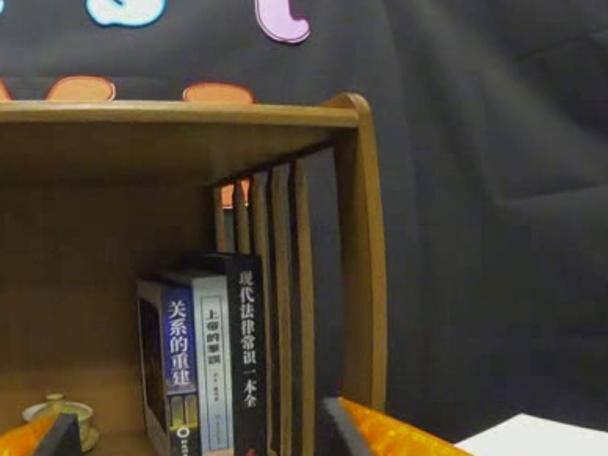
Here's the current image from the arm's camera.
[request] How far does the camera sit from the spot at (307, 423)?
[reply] Approximately 410 mm
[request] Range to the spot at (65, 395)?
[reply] Approximately 542 mm
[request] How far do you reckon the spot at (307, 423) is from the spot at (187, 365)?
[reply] Approximately 127 mm
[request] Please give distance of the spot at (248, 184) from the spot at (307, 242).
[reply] Approximately 151 mm
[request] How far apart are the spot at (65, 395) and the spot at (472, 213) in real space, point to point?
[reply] Approximately 1010 mm
